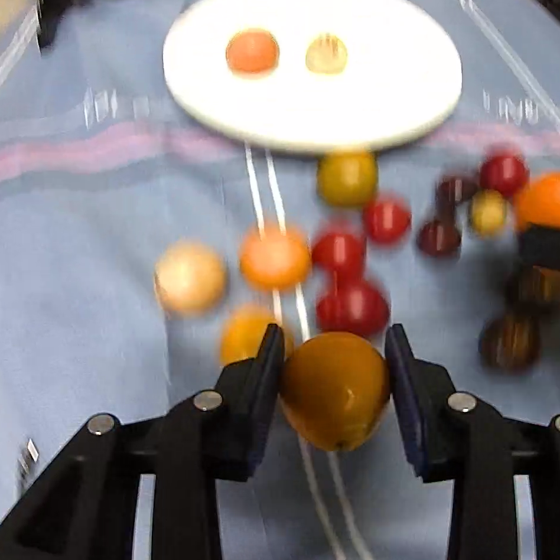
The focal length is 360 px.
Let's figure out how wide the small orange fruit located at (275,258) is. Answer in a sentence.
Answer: I'd say 0.037 m.
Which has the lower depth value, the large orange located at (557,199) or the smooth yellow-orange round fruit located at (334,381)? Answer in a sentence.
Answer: The smooth yellow-orange round fruit is nearer the lens.
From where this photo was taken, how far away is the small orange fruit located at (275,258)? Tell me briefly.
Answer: 0.182 m or so.
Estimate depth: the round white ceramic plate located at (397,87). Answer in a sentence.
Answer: I'd estimate 0.289 m.
